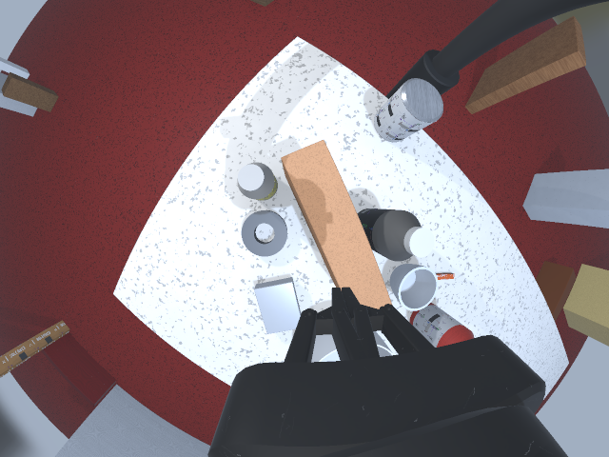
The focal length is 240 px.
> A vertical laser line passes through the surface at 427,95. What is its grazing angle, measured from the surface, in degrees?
90
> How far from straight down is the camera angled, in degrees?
6
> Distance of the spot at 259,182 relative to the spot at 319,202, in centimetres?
8
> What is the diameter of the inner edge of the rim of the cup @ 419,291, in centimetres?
7
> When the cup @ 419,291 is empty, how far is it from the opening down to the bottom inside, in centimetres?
6
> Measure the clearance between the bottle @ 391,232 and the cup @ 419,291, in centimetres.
5
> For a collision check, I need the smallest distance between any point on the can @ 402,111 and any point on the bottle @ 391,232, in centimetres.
12
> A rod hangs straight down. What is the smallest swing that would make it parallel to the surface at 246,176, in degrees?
90
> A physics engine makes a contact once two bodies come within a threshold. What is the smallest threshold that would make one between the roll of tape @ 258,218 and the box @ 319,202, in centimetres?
3
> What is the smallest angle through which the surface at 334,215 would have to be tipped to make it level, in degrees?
0
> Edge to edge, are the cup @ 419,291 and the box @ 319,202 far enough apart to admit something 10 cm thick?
no
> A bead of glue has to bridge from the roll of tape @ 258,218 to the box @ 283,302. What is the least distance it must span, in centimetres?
5
